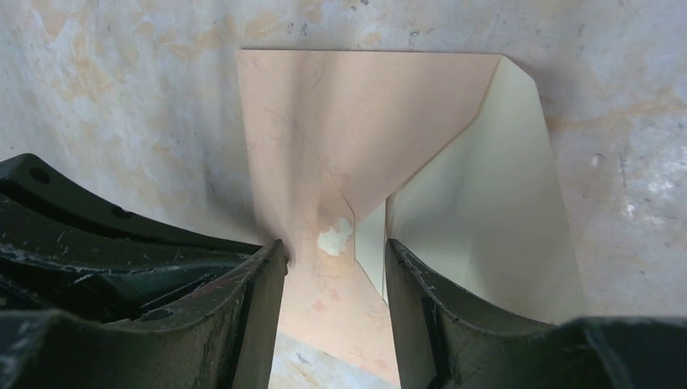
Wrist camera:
range to point (x=488, y=354): 1.9 inches.
point (x=375, y=292) camera distance: 6.6 inches.
point (x=417, y=86) observed depth: 4.8 inches.
